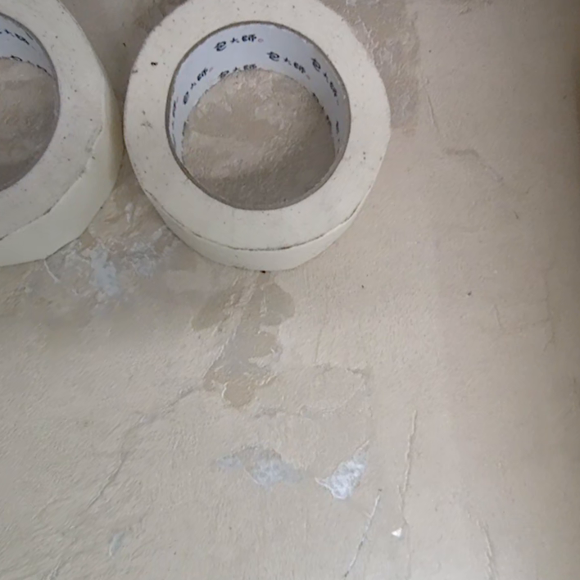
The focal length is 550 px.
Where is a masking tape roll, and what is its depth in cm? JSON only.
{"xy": [248, 27], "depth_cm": 24.2}
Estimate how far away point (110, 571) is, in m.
0.24
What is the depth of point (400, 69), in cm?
28.1
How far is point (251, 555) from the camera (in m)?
0.25
